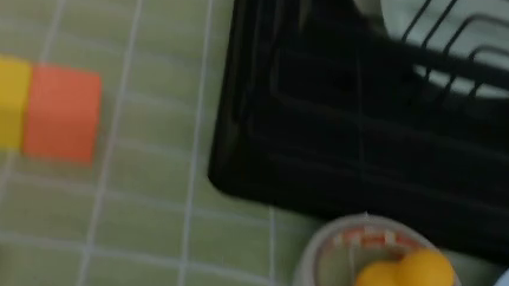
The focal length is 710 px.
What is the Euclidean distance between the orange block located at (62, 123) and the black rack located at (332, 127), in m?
0.162
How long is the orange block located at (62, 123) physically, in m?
0.048
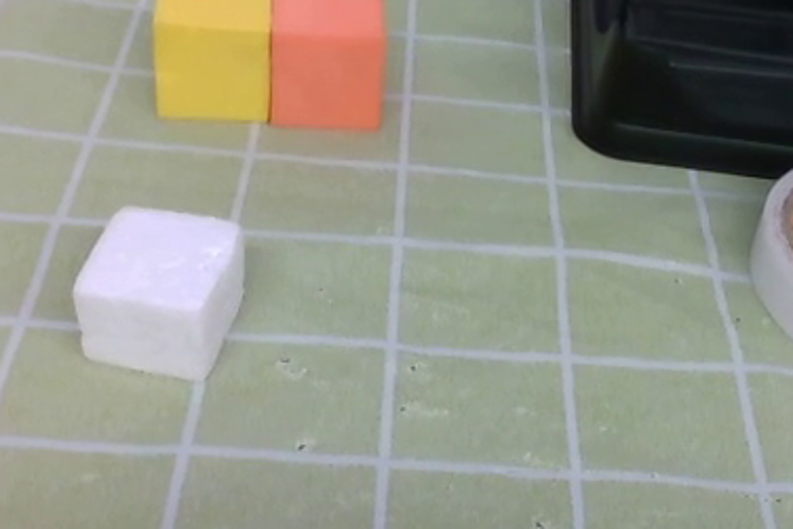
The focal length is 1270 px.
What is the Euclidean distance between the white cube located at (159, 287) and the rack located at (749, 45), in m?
0.232
